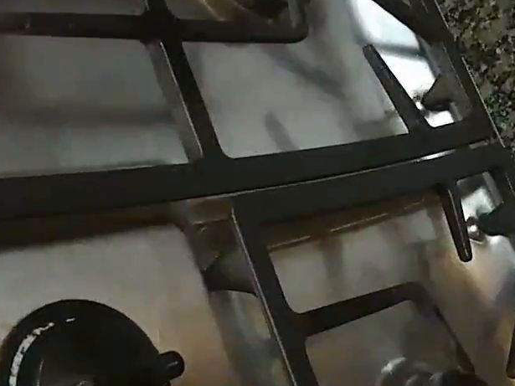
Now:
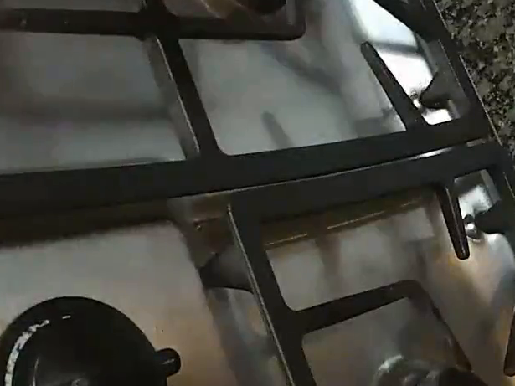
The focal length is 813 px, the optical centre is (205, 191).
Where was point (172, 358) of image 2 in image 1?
[175, 361]
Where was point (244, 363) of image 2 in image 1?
[247, 366]
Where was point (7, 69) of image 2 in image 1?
[12, 73]
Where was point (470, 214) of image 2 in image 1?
[472, 216]
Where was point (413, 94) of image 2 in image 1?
[415, 96]
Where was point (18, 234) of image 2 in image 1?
[22, 237]
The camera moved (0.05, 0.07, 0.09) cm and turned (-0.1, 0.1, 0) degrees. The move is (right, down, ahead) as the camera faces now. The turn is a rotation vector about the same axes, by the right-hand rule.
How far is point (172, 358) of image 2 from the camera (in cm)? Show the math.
Same point in image 1: (175, 361)
Lens distortion: small
Corrected for the turn = (175, 361) rotated by (0.1, -0.1, 0) degrees = (174, 360)
Shift in x = 174 - 172 = 2 px, too small to triangulate
Depth ~ 29.4 cm
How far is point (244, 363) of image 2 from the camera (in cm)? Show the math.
Same point in image 1: (247, 366)
Lens distortion: small
Corrected for the turn = (247, 366) rotated by (0.1, -0.1, 0) degrees = (246, 365)
Shift in x = 246 - 244 = 2 px, too small to triangulate
Depth ~ 32.1 cm
